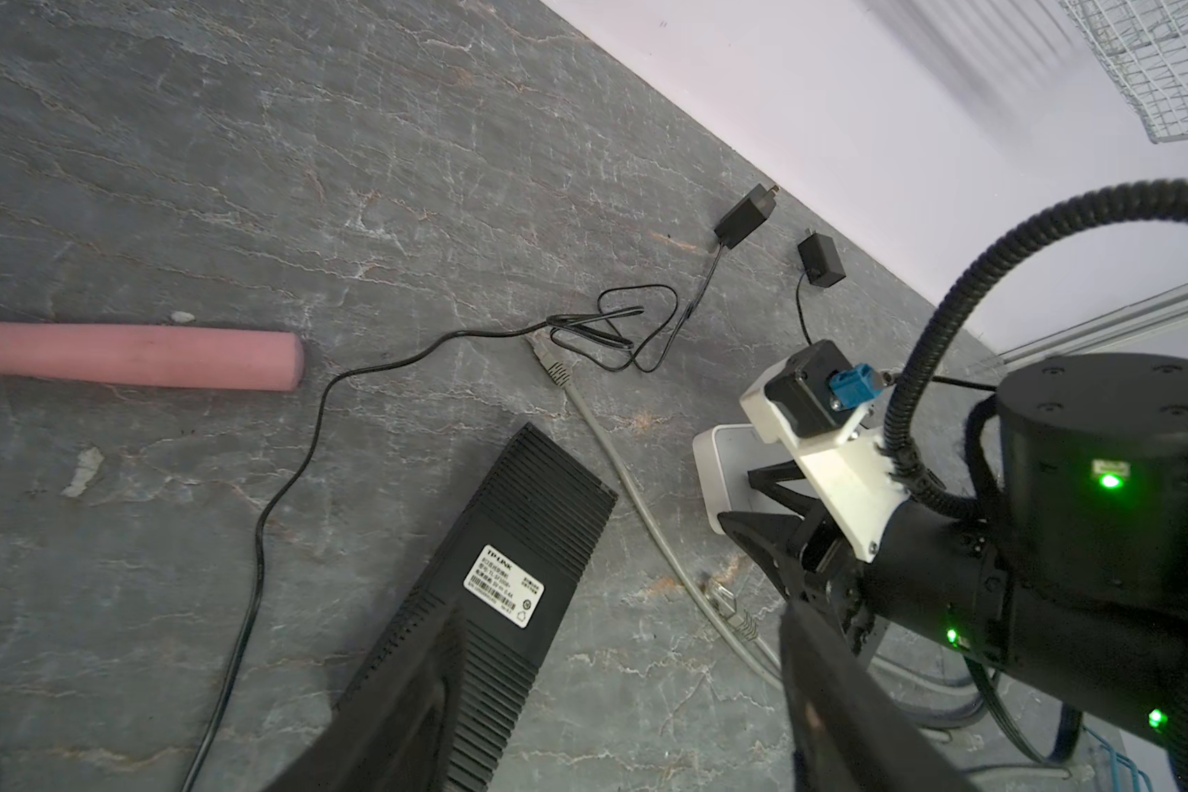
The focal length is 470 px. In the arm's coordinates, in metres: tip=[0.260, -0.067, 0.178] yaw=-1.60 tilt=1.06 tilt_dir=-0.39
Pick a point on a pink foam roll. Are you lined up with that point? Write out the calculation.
Pink foam roll: at (116, 354)
Going straight down, the gripper lands at: (415, 641)
Offset right in the picture ≈ -0.133 m
Offset up in the picture ≈ 0.092 m
Picture right, in the arm's axes = (cos(yaw), sin(yaw)) = (cos(-1.60), sin(-1.60)) = (-0.029, -1.000)
Picture up, in the arm's axes = (-sin(yaw), cos(yaw)) = (1.000, -0.029)
Move = offset right · picture right + offset up · picture up = -0.133 · (-0.029, -1.000) + 0.092 · (1.000, -0.029) = (0.096, 0.130) m
New position = tip + move = (0.260, -0.067) + (0.096, 0.130) = (0.356, 0.063) m
Distance to move = √(0.096² + 0.130²) = 0.162 m
Lined up (within 0.02 m)? 0.162 ≥ 0.02, so no
